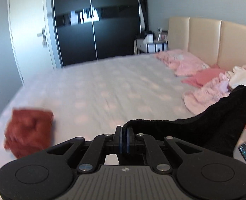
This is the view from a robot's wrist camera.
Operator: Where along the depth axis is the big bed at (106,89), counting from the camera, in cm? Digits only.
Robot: 93.2
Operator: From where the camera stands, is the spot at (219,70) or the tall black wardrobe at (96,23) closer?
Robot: spot at (219,70)
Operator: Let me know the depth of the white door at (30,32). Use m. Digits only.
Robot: 1.797
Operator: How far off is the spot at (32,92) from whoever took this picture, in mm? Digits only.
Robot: 1002
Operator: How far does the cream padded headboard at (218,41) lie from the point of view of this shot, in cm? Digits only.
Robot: 91.7
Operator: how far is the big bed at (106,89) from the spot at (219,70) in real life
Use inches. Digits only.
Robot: 37.9
